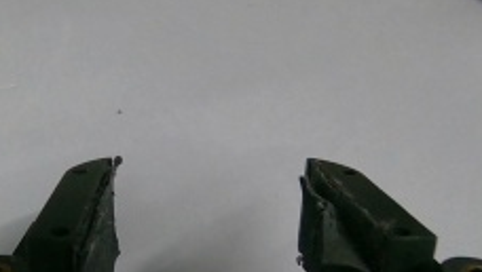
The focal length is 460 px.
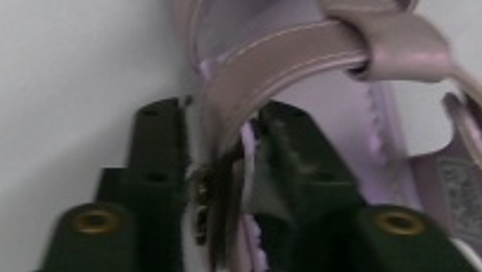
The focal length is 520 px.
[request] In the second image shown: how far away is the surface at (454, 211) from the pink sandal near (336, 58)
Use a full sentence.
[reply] Going straight from the pink sandal near (336, 58) to the surface at (454, 211) covers 62 mm.
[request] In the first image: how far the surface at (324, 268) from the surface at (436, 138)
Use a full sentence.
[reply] The straight-line distance between the surface at (324, 268) and the surface at (436, 138) is 134 mm.
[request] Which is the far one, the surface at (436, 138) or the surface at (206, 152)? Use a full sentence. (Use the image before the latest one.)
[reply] Of the surface at (436, 138) and the surface at (206, 152), the one with the larger depth is the surface at (436, 138).
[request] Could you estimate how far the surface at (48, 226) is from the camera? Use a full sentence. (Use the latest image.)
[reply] The depth of the surface at (48, 226) is 154 mm.
